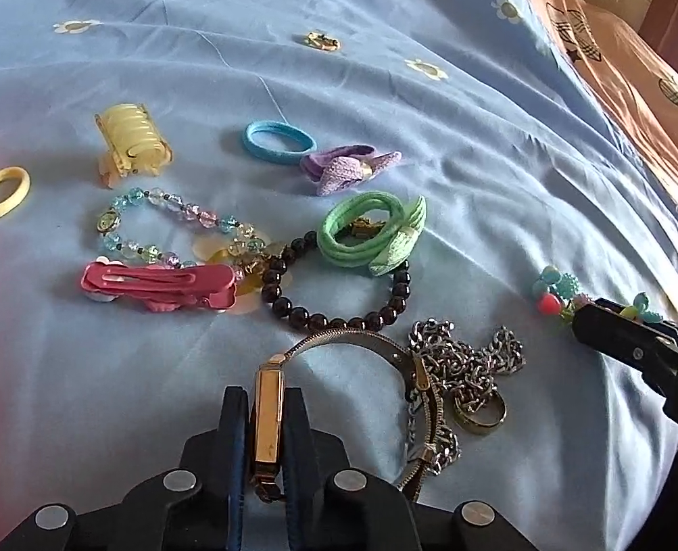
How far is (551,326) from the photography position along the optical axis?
0.611ft

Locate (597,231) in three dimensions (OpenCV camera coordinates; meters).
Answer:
(0.199, -0.035, 0.273)

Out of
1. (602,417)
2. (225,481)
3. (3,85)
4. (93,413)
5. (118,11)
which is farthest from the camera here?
(118,11)

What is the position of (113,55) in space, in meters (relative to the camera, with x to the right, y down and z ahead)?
(-0.159, -0.169, 0.247)

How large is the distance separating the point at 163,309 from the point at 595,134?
591 mm

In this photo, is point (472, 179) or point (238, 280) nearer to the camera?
point (238, 280)

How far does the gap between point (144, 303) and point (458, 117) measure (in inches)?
10.38

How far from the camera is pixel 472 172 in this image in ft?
0.875

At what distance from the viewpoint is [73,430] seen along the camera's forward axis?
0.338 ft

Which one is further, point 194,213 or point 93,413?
point 194,213

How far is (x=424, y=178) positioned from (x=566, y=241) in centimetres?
10.2

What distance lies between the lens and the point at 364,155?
21.3cm

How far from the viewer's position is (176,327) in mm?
141

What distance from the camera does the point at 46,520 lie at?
0.173 feet

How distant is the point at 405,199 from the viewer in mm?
221

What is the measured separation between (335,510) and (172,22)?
0.392 m

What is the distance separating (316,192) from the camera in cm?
20.8

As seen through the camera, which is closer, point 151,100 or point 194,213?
point 194,213

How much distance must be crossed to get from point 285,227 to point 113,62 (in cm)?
17.5

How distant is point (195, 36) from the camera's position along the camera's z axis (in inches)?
10.93

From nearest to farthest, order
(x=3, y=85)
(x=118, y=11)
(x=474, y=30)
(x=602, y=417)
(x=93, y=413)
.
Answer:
(x=93, y=413) → (x=602, y=417) → (x=3, y=85) → (x=118, y=11) → (x=474, y=30)

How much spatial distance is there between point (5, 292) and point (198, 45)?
237mm

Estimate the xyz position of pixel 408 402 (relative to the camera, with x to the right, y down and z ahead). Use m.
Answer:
(0.026, 0.045, 0.144)
